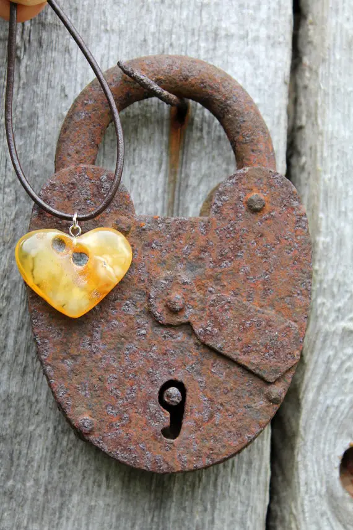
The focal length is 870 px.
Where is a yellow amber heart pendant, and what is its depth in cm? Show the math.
Pixel: (74, 266)
Edges: (19, 268), (130, 263)
Size in pixels = √((130 - 19)² + (268 - 263)²) = 111 px
Actual size ≈ 2.7 cm
Distance from the camera = focal length · actual size / size in pixels = 870 · 2.7 / 111 = 21.2 cm
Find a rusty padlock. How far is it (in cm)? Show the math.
Pixel: (180, 291)
Edges: (171, 471), (192, 59)
Size in pixels = √((192 - 171)² + (471 - 59)²) = 413 px
Actual size ≈ 10.3 cm
Distance from the camera = focal length · actual size / size in pixels = 870 · 10.3 / 413 = 21.7 cm
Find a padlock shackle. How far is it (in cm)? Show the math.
Pixel: (179, 85)
Edges: (68, 113), (257, 109)
Size in pixels = √((257 - 68)² + (113 - 109)²) = 189 px
Actual size ≈ 4.9 cm
Distance from the camera = focal length · actual size / size in pixels = 870 · 4.9 / 189 = 22.6 cm
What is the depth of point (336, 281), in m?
0.242
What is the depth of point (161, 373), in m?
0.215
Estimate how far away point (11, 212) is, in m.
0.237
